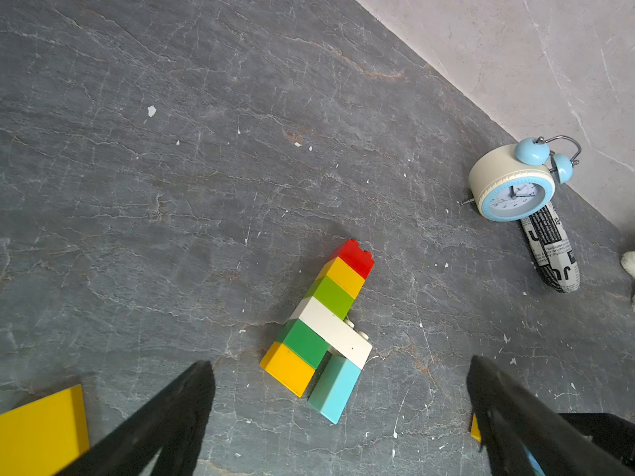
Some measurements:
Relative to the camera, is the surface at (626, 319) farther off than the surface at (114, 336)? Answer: yes
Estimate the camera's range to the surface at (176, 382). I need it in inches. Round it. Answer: 3
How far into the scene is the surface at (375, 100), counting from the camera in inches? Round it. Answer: 14
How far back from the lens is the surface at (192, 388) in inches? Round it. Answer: 4
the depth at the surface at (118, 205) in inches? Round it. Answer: 9
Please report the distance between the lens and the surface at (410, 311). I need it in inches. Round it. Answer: 11
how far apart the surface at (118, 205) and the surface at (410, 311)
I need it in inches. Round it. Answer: 11
